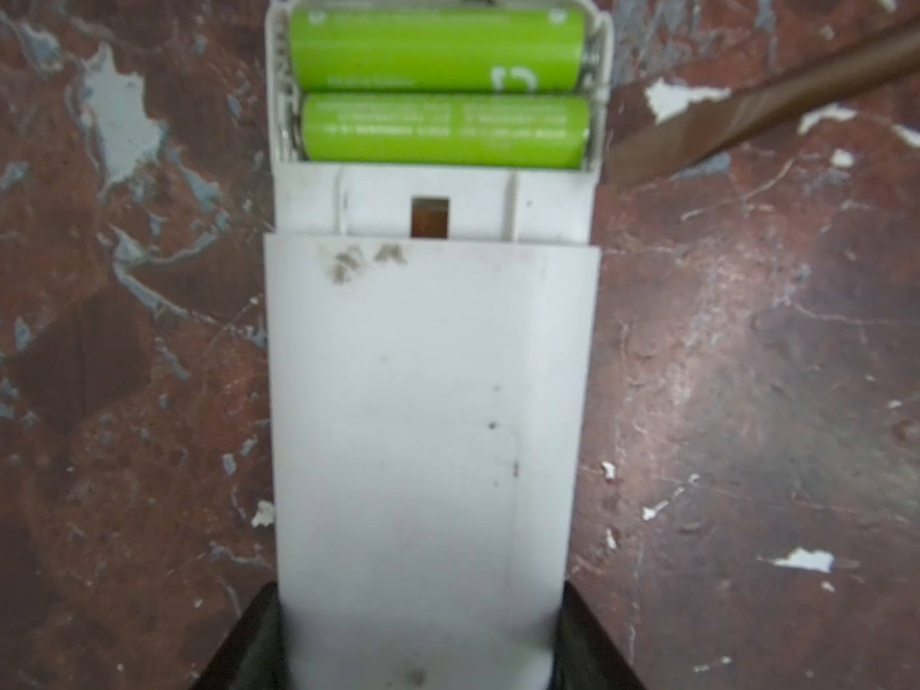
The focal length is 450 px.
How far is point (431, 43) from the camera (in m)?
0.066
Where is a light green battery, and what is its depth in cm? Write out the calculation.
Pixel: (450, 48)
Edges: (290, 50), (584, 50)
Apparent size = 584 - 290 = 294 px
Real size: about 4.3 cm
Depth = focal length * real size / apparent size = 450 * 4.3 / 294 = 6.6 cm
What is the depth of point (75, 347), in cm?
9.4
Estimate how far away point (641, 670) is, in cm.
9.9
